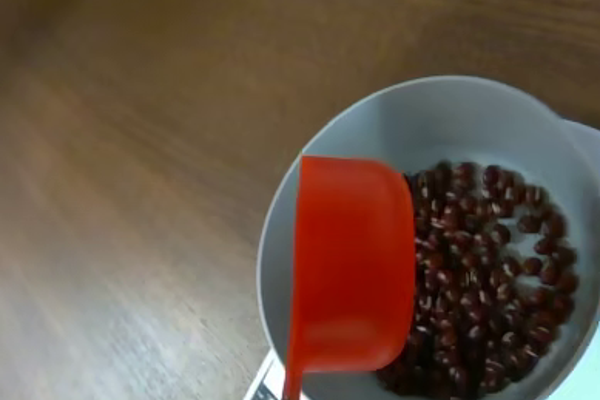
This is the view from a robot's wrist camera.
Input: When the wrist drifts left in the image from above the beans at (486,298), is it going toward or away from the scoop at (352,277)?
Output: Toward
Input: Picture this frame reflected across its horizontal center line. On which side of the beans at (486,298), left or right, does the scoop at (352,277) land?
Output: Left
